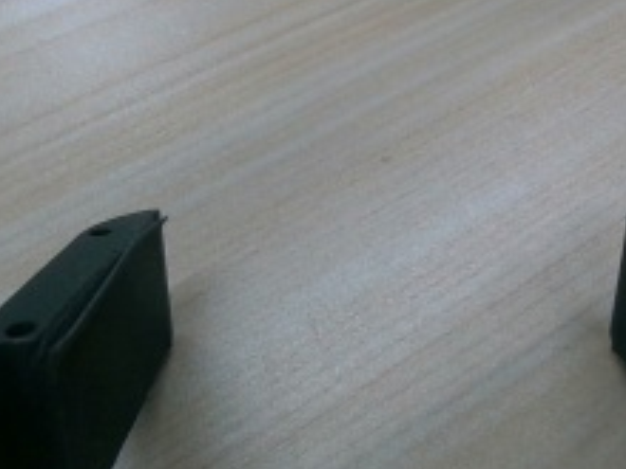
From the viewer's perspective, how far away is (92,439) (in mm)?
63

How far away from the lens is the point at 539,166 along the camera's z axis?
0.119 m

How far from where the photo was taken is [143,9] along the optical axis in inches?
5.55

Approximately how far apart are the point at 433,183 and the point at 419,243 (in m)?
0.013

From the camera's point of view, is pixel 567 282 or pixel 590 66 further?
pixel 590 66

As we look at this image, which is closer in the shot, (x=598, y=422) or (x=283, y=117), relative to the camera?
(x=598, y=422)

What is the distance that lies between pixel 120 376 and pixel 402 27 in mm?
101

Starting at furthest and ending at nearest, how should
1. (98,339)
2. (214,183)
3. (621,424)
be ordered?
(214,183)
(621,424)
(98,339)

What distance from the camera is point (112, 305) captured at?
0.218 feet

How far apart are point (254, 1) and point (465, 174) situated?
65 millimetres

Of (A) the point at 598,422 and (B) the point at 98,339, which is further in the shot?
(A) the point at 598,422

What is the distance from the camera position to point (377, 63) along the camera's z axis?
13.2 centimetres

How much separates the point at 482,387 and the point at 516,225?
3.1cm

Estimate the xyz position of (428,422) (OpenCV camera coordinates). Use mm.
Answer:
(18, 30, 99)

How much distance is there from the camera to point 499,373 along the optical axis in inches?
4.00

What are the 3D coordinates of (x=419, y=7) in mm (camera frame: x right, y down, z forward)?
(25, -53, 140)

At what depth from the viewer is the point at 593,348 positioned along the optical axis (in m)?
0.103

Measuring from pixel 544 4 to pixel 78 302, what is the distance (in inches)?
4.93

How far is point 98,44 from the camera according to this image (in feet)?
0.448

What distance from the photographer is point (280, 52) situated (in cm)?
13.4

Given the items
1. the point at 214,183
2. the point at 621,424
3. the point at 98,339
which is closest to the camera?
the point at 98,339

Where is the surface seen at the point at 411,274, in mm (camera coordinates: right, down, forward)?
(18, 7, 110)

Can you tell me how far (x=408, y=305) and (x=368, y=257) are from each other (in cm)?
1.1
